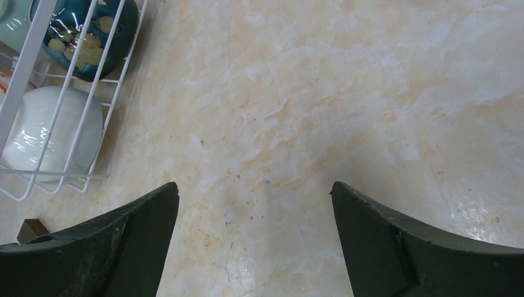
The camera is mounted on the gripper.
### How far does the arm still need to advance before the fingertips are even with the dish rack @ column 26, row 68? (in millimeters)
115 millimeters

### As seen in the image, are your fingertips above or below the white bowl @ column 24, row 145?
below

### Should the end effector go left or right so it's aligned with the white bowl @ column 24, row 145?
left

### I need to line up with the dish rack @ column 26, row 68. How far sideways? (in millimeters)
left: 193 millimeters

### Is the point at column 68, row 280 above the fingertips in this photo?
no

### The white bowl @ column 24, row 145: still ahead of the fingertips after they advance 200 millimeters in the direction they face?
no

